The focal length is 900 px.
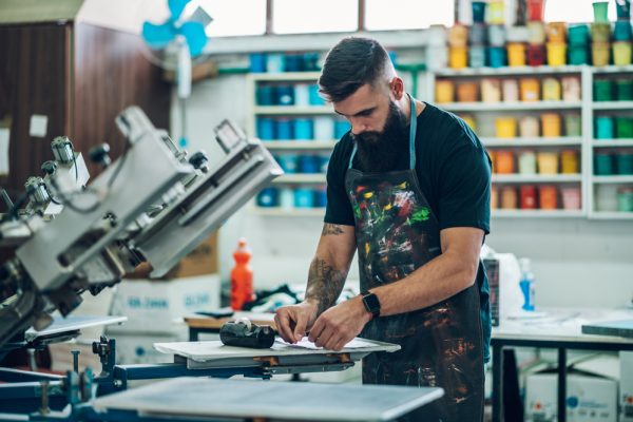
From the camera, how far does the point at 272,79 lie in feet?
18.4

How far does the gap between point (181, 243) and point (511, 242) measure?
406 cm

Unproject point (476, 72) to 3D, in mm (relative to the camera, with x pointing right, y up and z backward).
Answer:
(927, 804, -5234)

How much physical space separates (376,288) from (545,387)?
2.34m

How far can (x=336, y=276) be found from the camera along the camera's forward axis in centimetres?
250

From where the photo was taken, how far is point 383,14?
580cm

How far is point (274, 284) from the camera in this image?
5.87 metres

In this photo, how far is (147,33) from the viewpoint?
5078 mm

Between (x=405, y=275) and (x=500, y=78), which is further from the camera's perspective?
(x=500, y=78)

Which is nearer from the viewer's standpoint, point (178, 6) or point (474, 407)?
point (474, 407)

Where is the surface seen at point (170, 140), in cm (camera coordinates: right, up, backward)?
(-32, 15, -197)

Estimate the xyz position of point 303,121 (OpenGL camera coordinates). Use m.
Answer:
(-0.08, 0.55, -5.55)

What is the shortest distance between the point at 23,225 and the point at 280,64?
4114 millimetres

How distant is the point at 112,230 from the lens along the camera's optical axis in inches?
61.6

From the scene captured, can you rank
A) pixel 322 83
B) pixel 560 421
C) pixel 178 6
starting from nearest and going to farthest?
1. pixel 322 83
2. pixel 560 421
3. pixel 178 6

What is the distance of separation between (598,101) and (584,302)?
1.19 meters

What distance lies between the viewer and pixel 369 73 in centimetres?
219

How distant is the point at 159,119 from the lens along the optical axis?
6012mm

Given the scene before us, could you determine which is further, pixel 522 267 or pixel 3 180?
pixel 3 180

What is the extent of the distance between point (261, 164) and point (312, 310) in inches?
28.7

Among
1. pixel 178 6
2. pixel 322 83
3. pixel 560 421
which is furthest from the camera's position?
pixel 178 6

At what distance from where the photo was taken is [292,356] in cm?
205

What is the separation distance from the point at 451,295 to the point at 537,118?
3.25 m
